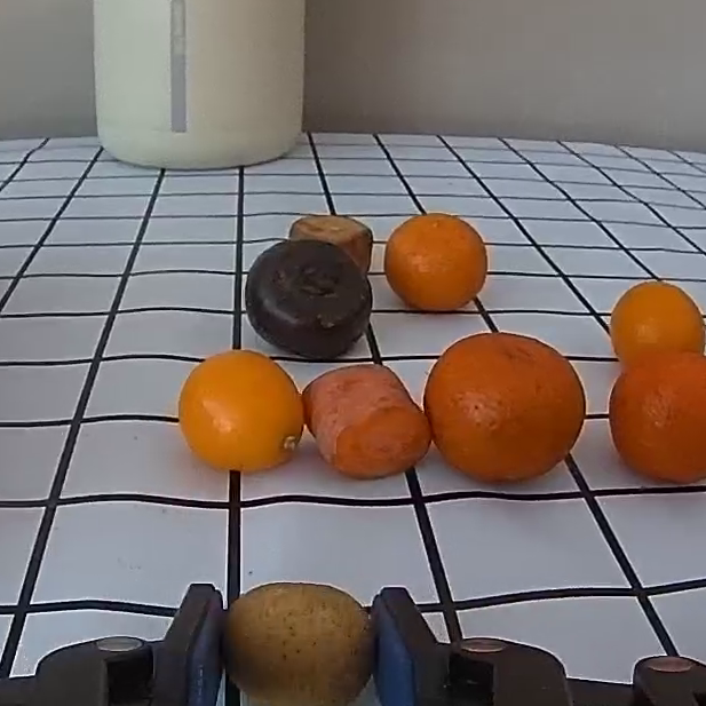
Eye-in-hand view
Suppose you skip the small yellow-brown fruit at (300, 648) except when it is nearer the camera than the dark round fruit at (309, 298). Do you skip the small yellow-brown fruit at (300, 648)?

no

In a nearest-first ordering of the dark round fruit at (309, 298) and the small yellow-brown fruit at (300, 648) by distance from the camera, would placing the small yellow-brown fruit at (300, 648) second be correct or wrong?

wrong

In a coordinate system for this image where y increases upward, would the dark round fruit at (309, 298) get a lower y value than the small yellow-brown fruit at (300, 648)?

no

